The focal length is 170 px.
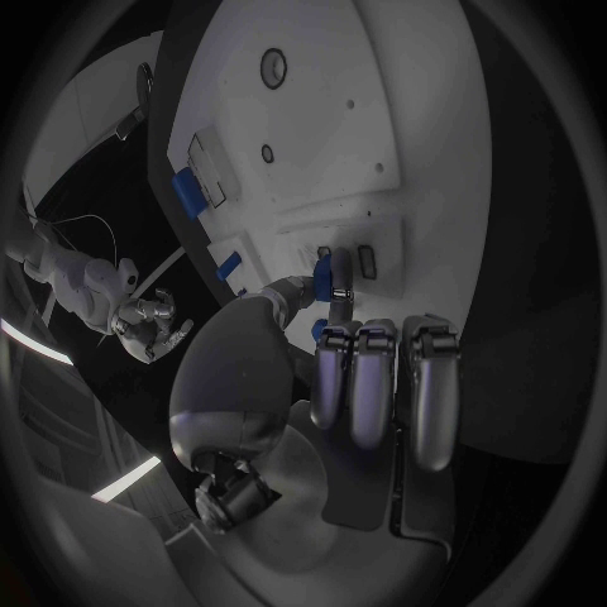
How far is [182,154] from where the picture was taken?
18.1cm

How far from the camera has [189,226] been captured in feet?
1.223

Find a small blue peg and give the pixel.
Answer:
(324, 273)

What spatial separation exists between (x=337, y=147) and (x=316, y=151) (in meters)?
0.014

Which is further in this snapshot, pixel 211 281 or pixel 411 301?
pixel 211 281

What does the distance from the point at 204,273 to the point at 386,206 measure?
625 mm

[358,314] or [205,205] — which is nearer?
[358,314]

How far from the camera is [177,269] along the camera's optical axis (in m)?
1.232

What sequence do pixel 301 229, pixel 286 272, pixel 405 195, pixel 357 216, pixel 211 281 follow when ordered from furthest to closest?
pixel 211 281
pixel 286 272
pixel 301 229
pixel 357 216
pixel 405 195

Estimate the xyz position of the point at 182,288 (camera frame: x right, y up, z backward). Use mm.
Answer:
(-1102, 108, -1281)

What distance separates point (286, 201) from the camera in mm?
129

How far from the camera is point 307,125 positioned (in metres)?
0.081

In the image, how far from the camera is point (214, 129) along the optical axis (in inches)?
4.94

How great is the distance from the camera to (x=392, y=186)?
7.7 cm

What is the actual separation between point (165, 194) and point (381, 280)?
1.910ft

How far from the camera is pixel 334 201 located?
114 millimetres

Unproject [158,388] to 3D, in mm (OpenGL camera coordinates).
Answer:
(-1164, -533, -978)

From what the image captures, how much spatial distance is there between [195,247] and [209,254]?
4.18 inches
